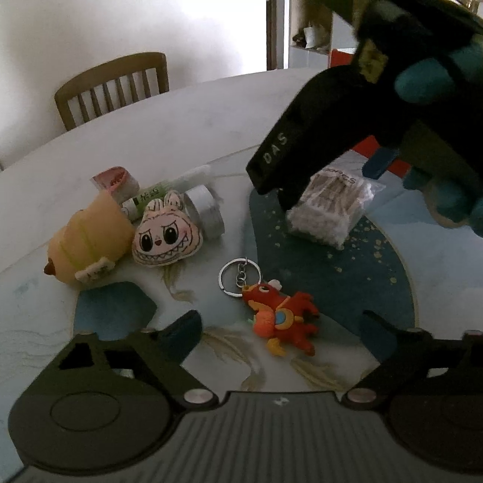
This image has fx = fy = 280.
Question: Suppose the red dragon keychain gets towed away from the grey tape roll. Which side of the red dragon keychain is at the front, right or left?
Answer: Right.

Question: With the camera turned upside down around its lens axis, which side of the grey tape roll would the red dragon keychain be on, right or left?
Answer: Left.

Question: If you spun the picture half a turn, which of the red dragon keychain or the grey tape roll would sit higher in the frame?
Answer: The red dragon keychain.

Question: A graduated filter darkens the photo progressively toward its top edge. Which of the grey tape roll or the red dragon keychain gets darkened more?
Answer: The grey tape roll.

